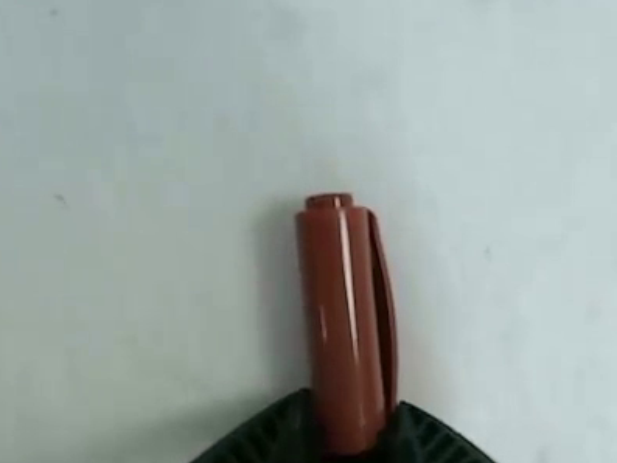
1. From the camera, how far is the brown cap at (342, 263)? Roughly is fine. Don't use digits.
one hundred twenty-five millimetres
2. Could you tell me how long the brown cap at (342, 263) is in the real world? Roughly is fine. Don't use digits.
forty-seven millimetres
